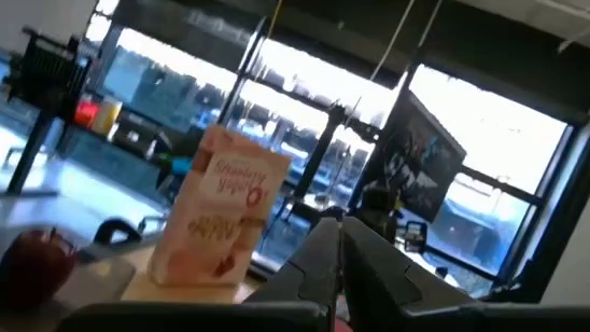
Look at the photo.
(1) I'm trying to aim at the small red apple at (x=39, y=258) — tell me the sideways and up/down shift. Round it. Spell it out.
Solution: Left: thirty centimetres and down: sixteen centimetres
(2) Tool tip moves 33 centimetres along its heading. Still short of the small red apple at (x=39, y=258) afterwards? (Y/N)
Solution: N
